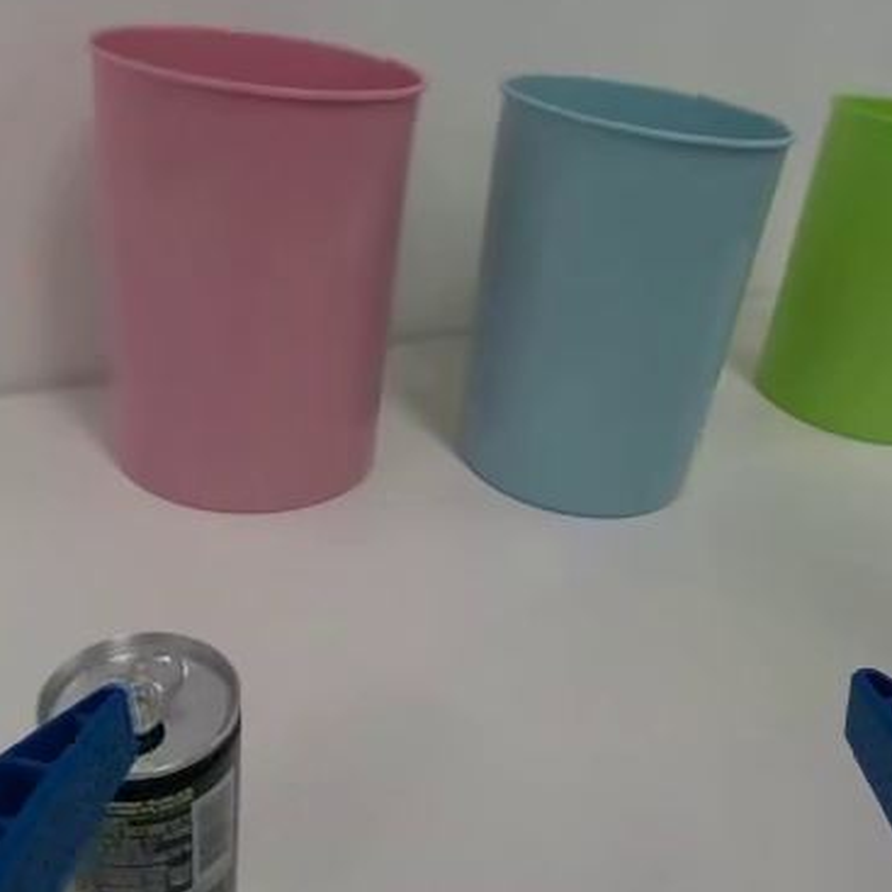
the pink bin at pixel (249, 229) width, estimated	138 millimetres.
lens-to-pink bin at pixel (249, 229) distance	439 millimetres.
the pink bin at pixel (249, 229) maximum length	267 millimetres.
